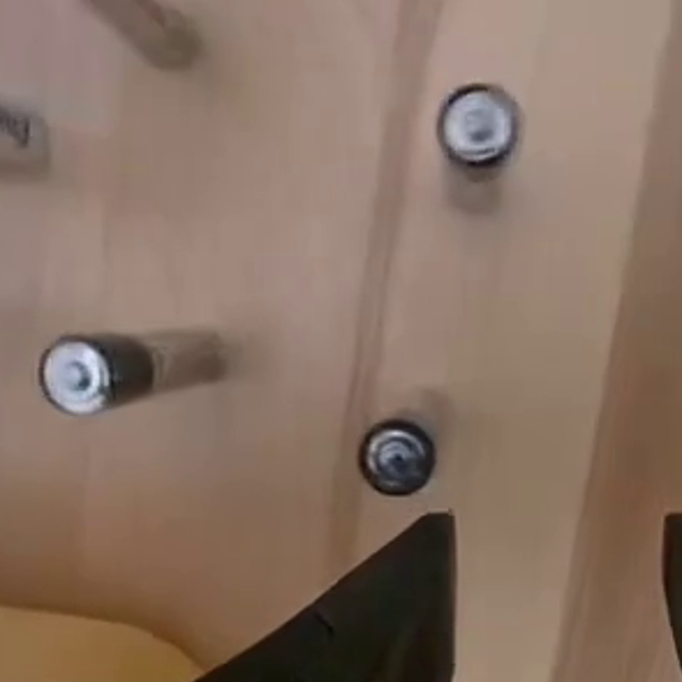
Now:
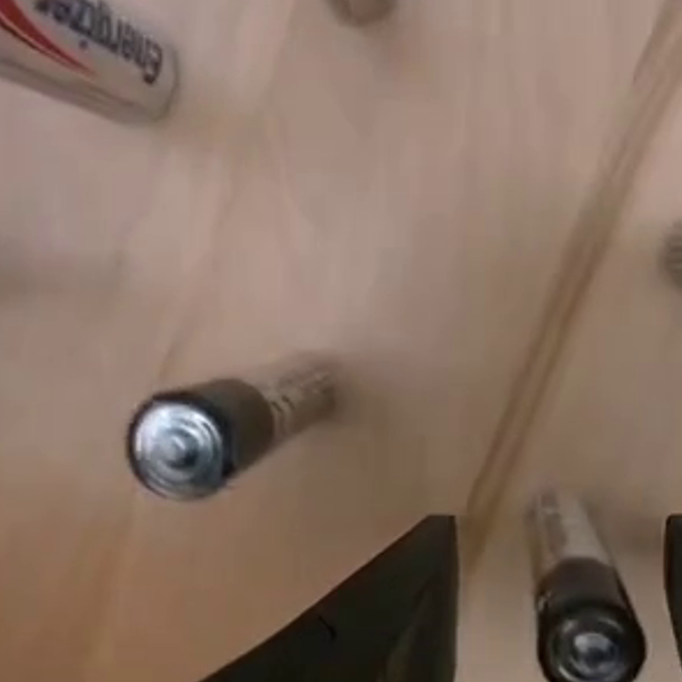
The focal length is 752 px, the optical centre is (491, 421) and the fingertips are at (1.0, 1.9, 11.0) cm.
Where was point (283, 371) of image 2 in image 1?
[163, 332]
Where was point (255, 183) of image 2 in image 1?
[125, 209]
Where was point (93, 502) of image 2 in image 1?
[50, 470]
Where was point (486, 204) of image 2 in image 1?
[304, 182]
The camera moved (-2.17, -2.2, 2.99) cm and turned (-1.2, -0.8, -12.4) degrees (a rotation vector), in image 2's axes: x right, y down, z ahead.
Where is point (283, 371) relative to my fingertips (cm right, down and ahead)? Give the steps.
Same point in image 1: (163, 332)
Lens distortion: small
Without the rotation = (163, 332) rotated by (1.2, 0.8, 12.4) degrees = (203, 249)
Shift in y = 249 − 371 = -122 px
Pixels from centre = 249 − 421 = -172 px
Depth = (focal length × move down − pixels from centre × move ahead) / shift = (752 × (-2.2) − (-172) × 2.99) / (-122) = (-1654.4 − (-514.28)) / (-122) = -1140.12 / (-122) = 9.3 cm
Right of the camera = (x − centre x) × depth / focal length = (283 − 491) × 9.3 / 752 = -2.6 cm
Down from the camera = (y − centre y) × depth / focal length = (371 − 421) × 9.3 / 752 = -0.6 cm
From the fingertips = (right, down, depth) − fingertips = (-2.6, -0.6, 9.3) − (1.0, 1.9, 11.0) = (-3.6, -2.5, -1.7) cm
Is that point where the fingertips would close? no
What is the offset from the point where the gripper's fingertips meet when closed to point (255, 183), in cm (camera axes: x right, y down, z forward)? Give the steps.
Same point in image 1: (125, 209)
Lens distortion: small
Without the rotation = (125, 209) rotated by (1.2, 0.8, 12.4) degrees = (191, 121)
Shift in x = 191 − 255 = -64 px
Pixels from centre = 191 − 491 = -300 px
Depth = (focal length × move right − pixels from centre × move ahead) / shift = (752 × (-2.17) − (-300) × 2.99) / (-64) = (-1631.84 − (-897)) / (-64) = -734.84 / (-64) = 11.5 cm
Right of the camera = (x − centre x) × depth / focal length = (255 − 491) × 11.5 / 752 = -3.6 cm
Down from the camera = (y − centre y) × depth / focal length = (183 − 421) × 11.5 / 752 = -3.6 cm
From the fingertips = (right, down, depth) − fingertips = (-3.6, -3.6, 11.5) − (1.0, 1.9, 11.0) = (-4.6, -5.5, 0.5) cm
Is that point where the fingertips would close? no
